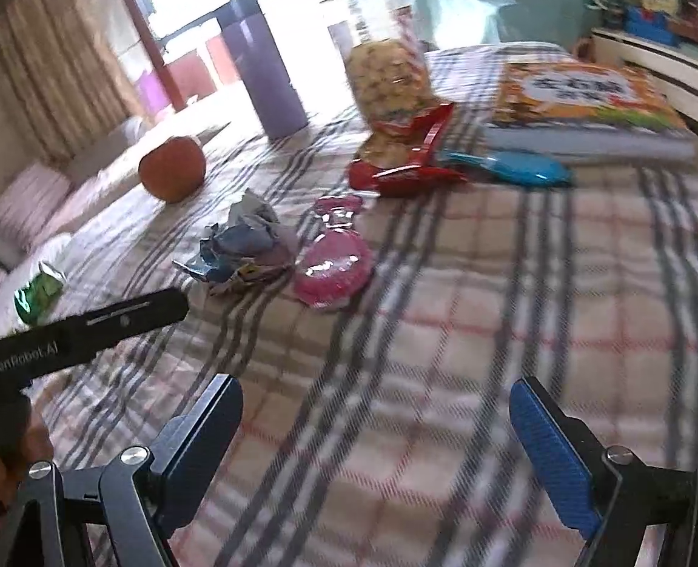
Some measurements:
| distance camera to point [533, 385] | 9.7 cm |
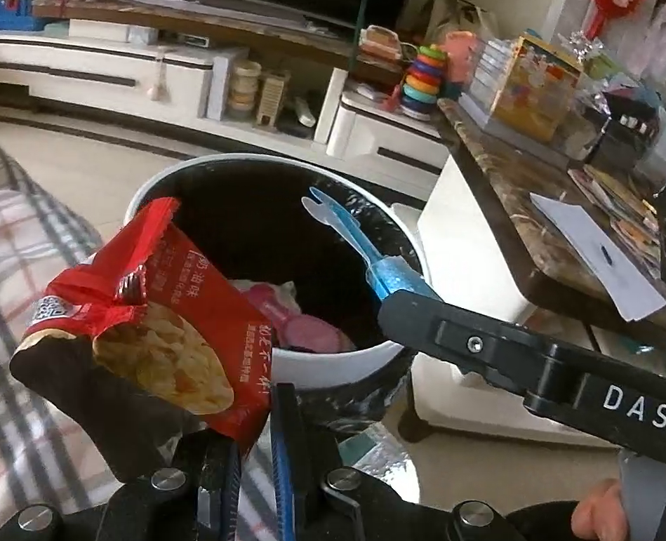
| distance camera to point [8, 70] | 113.7 cm |
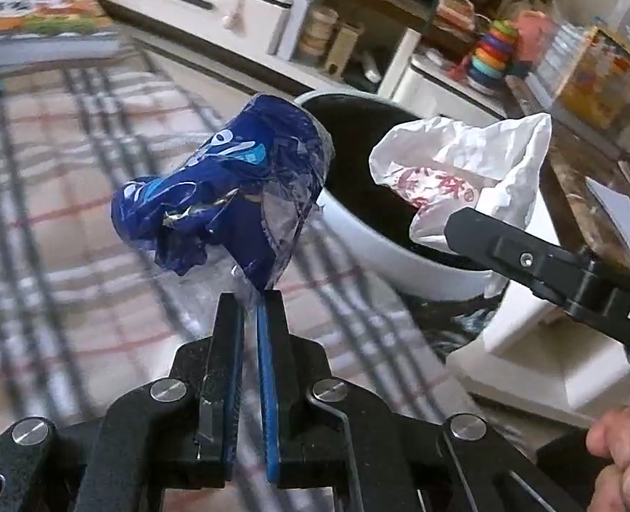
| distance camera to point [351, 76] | 142.1 cm |
